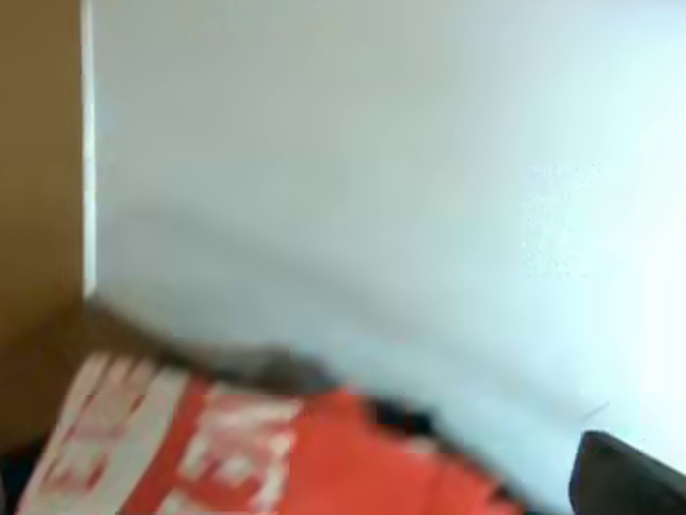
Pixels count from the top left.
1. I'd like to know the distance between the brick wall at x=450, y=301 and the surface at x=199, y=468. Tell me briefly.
I can't find the brick wall in this picture.
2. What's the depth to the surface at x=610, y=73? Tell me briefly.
It's about 292 millimeters away.
